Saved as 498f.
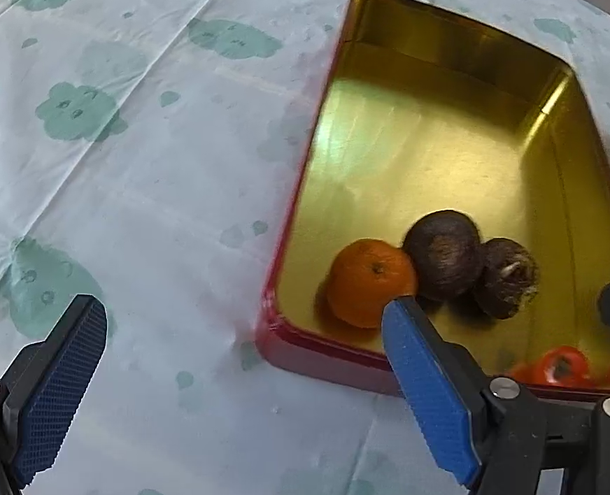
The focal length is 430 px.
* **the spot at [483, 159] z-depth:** 9.8 inches
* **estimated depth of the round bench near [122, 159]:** 8.1 inches
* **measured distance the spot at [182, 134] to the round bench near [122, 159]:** 1.4 inches
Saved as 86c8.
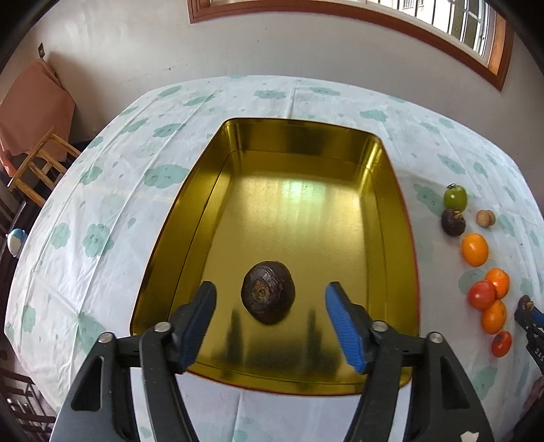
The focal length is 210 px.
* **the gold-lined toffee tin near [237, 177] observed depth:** 8.5 inches
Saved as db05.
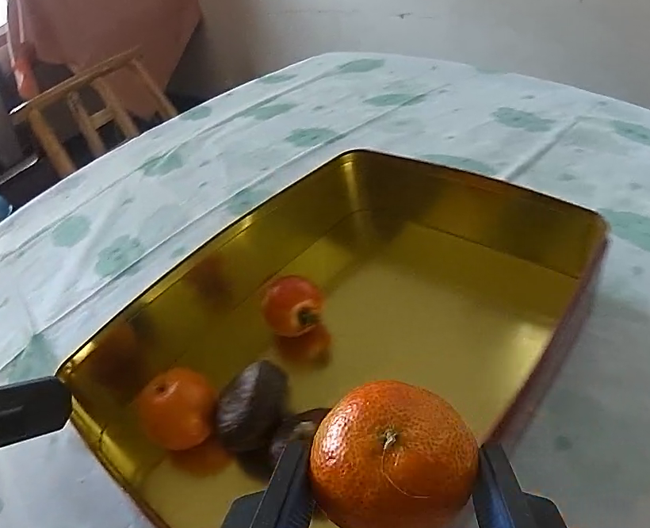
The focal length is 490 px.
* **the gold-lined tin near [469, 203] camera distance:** 10.7 inches
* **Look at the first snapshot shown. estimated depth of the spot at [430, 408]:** 3.4 inches
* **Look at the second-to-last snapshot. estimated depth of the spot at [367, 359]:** 2.4 inches
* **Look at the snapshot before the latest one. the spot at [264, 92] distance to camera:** 13.7 inches
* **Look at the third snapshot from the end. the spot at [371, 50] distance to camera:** 10.9 inches
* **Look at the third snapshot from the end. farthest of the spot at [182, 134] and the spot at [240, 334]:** the spot at [182, 134]
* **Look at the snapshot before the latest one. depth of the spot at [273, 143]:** 8.5 inches
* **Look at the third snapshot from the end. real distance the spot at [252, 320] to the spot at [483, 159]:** 6.8 inches
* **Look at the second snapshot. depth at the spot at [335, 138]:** 7.8 inches
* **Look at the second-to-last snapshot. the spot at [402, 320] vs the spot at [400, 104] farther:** the spot at [400, 104]
